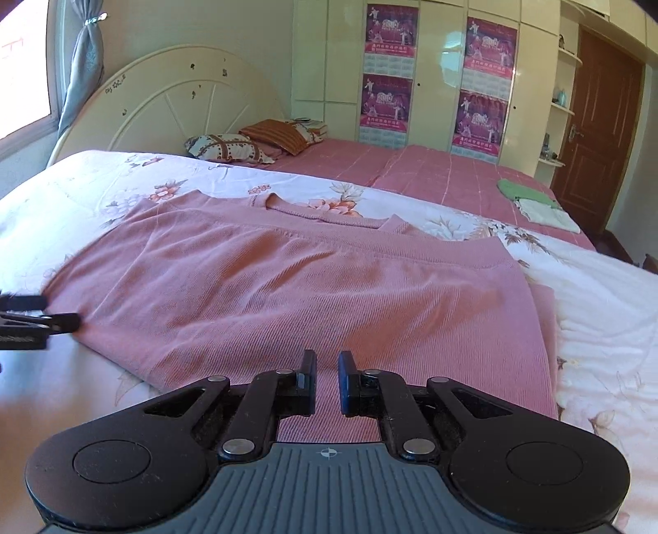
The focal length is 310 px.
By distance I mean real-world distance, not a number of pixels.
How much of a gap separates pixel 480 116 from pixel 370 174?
51.15 inches

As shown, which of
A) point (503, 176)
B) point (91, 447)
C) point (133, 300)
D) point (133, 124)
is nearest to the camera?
point (91, 447)

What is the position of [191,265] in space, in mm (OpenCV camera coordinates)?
(-136, -19, 284)

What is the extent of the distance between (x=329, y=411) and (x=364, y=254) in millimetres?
174

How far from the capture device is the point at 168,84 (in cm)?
106.7

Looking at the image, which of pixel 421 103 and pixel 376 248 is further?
pixel 421 103

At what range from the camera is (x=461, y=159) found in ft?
5.275

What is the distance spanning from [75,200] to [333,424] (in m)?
0.620

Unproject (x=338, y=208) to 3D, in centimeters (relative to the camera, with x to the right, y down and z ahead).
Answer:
(1.2, -10.1, 40.0)

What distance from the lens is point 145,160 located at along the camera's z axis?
1.826 ft

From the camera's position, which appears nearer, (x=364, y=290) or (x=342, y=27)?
(x=364, y=290)

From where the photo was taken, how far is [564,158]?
2.030m

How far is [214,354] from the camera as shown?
8.18 inches

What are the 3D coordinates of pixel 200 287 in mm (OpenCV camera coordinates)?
(-115, 3, 259)

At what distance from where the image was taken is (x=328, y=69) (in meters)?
2.002

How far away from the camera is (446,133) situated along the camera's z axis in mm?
2026

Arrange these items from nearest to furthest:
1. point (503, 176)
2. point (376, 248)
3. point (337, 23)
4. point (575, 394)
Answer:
point (575, 394) < point (376, 248) < point (503, 176) < point (337, 23)

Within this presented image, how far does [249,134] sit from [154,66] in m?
0.738

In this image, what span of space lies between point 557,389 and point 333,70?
2.544 metres

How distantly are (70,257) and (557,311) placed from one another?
0.574m

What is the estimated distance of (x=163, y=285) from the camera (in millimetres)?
265

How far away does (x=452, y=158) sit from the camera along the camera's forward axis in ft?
5.172

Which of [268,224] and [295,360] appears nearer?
[295,360]
